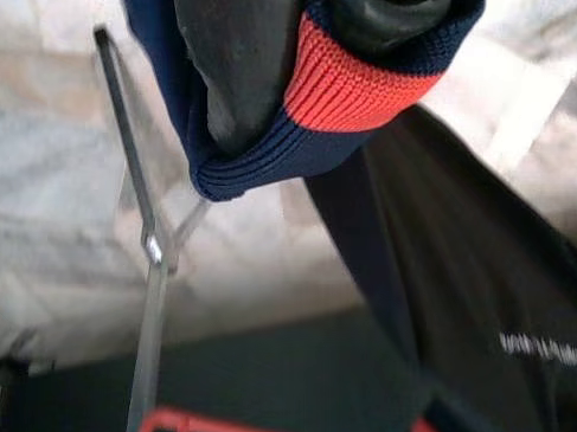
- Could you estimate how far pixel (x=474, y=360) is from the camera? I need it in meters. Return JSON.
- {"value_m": 0.334}
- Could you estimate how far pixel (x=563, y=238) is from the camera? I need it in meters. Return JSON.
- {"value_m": 0.547}
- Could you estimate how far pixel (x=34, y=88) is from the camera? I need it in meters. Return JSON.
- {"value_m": 0.827}
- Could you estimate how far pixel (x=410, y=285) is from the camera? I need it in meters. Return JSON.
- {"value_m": 0.338}
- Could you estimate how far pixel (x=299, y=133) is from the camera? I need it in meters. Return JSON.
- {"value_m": 0.073}
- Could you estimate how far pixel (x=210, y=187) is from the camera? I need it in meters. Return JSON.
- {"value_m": 0.098}
